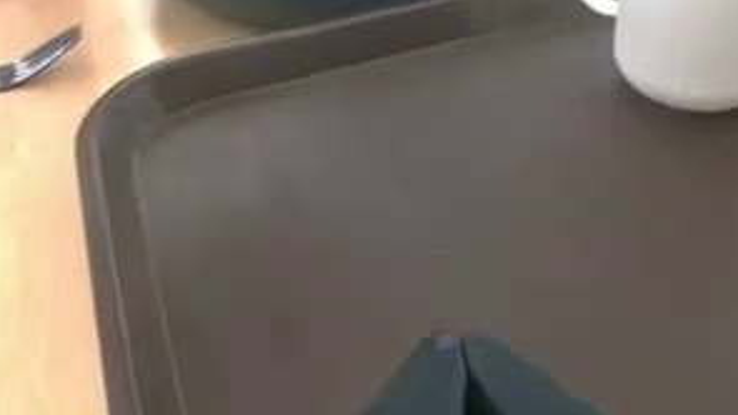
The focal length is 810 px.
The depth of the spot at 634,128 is 0.387 m.
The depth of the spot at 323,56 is 0.442 m.
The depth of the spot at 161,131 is 0.414 m.
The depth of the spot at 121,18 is 0.511 m.
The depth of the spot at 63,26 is 0.507 m.
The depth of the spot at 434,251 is 0.336 m.
